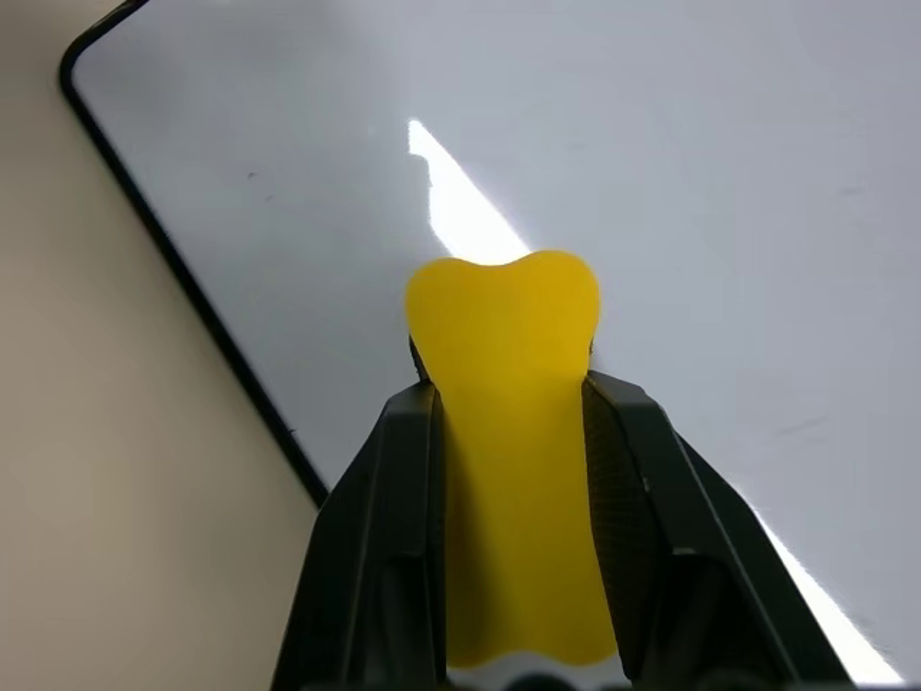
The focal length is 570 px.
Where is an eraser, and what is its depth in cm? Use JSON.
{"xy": [507, 432], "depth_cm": 9.2}
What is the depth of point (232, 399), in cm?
14.4
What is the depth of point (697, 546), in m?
0.06
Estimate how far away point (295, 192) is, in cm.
15.0
